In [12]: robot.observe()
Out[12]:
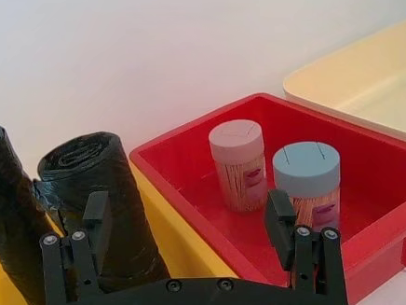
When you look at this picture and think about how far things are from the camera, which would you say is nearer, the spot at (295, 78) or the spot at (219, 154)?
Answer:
The spot at (219, 154)
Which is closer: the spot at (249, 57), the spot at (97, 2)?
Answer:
The spot at (97, 2)
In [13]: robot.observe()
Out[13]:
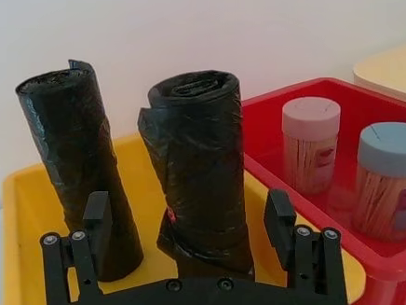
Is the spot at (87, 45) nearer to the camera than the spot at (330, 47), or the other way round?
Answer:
The spot at (87, 45)
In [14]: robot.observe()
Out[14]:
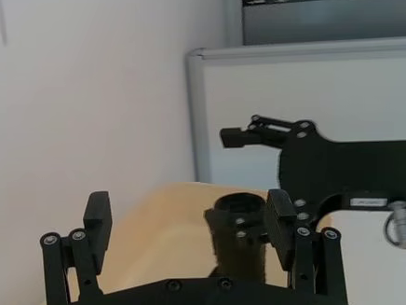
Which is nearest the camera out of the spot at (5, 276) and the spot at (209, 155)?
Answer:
The spot at (5, 276)
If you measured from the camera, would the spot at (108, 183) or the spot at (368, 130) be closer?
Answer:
The spot at (108, 183)
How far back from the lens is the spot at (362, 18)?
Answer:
920 millimetres
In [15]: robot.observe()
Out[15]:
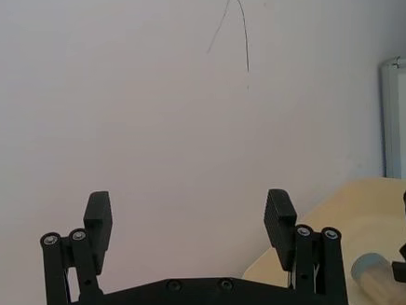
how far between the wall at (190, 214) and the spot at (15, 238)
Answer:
218 millimetres
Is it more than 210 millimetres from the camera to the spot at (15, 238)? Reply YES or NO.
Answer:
YES
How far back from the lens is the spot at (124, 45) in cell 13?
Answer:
375 millimetres
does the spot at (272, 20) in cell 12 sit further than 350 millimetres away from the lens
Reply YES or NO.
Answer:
YES
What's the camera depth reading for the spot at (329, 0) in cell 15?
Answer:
657 millimetres
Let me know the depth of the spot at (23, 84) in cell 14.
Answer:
389 millimetres
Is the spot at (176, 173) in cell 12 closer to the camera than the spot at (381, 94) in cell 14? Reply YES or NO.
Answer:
YES
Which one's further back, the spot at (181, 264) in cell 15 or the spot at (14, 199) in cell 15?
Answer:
The spot at (181, 264) in cell 15
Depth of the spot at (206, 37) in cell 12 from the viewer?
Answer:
445 millimetres
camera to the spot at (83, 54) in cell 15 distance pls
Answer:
347 millimetres
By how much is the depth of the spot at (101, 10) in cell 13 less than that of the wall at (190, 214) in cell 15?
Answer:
117 millimetres
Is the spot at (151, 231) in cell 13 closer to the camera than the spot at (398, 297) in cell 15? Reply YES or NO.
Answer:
YES
